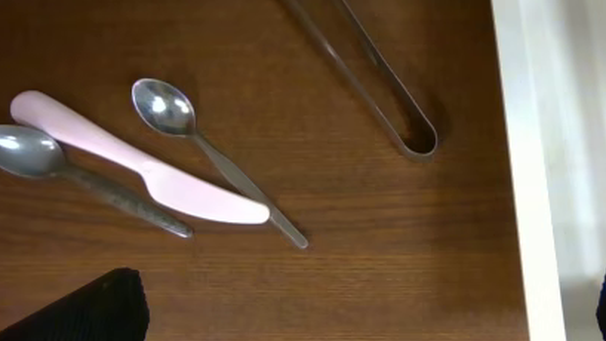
1. You're trying to reach the pale pink knife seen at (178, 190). Move left or right?
A) right
B) left
B
2. The distance from the gripper fingertips to the shiny metal utensil seen at (420, 146) is what?
A) 38 cm
B) 21 cm
B
3. For alignment with the silver spoon seen at (162, 104), would you move the gripper left or right?
A) left
B) right
A
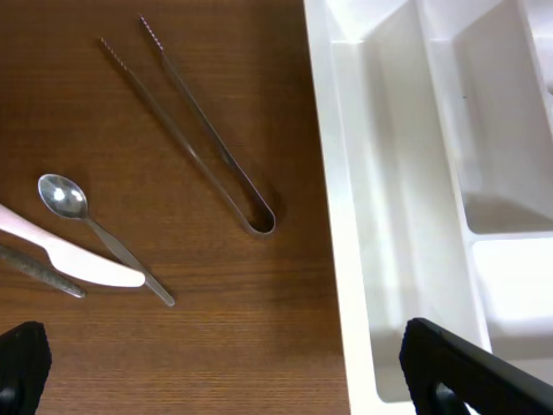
4. You're trying to reach the shiny metal utensil seen at (262, 229). Move left or right?
A) right
B) left
A
5. The distance from the gripper fingertips to the silver spoon seen at (61, 195) is what?
A) 13 cm
B) 23 cm
B
